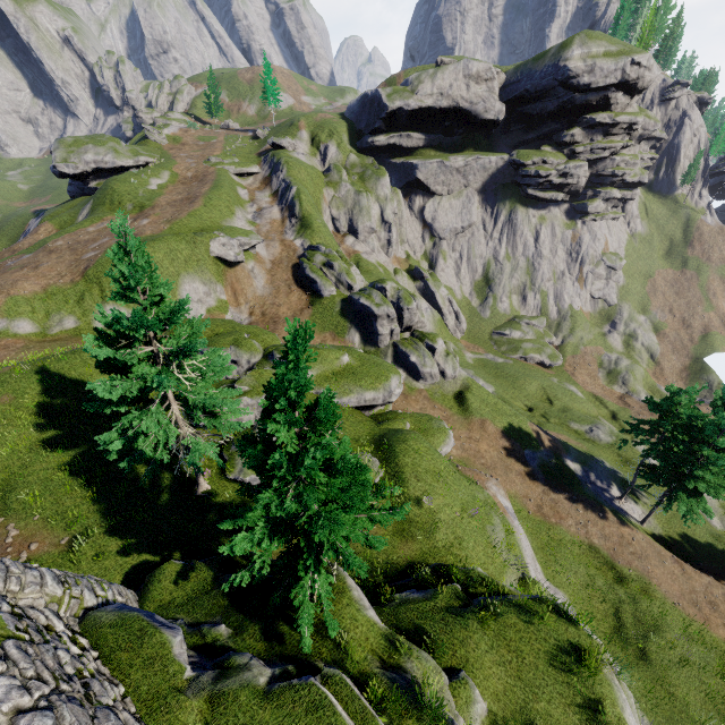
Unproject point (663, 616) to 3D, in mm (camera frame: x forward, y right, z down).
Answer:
(23453, 19459, 16454)

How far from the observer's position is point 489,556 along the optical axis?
1711cm

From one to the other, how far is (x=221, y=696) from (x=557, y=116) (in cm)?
7830

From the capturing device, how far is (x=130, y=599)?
37.9ft

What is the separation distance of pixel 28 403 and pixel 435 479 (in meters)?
22.8

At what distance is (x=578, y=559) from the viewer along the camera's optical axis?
2644 centimetres

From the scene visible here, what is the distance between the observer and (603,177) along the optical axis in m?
63.3

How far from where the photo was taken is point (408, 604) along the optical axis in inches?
491

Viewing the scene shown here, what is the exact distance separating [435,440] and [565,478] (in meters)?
16.7

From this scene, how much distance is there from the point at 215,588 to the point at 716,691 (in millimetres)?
27359

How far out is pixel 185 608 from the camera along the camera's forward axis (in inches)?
447

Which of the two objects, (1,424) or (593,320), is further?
(593,320)

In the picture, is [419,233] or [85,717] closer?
[85,717]

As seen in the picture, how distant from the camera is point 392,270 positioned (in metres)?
57.6

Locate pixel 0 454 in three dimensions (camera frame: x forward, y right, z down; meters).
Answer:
(18.05, -18.02, 4.60)

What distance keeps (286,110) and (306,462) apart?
303 ft

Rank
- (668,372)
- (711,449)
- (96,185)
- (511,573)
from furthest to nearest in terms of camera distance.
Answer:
1. (668,372)
2. (96,185)
3. (711,449)
4. (511,573)

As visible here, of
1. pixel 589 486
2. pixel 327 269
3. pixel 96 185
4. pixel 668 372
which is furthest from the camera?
pixel 668 372

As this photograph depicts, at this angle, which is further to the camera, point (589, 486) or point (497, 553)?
point (589, 486)

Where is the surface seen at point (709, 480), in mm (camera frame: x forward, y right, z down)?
(26344, 25232, 8603)

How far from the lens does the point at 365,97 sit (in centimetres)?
6328

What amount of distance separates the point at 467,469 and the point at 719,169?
293 feet

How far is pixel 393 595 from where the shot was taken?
12.9 metres
